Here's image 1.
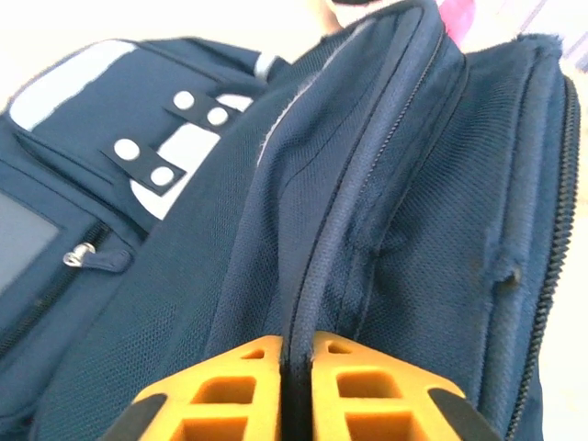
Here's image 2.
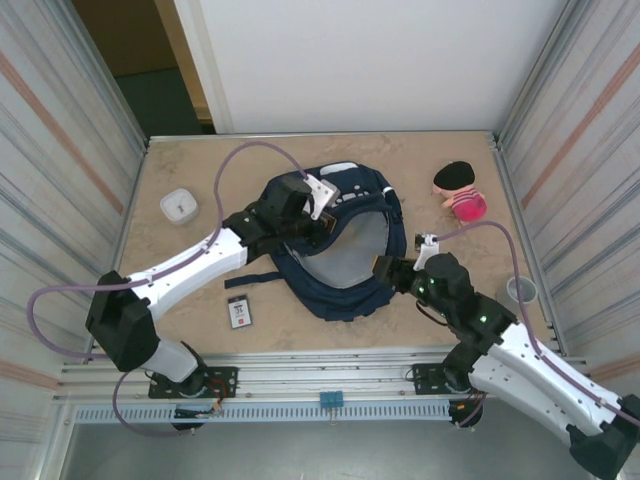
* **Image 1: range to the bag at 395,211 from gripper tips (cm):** 5
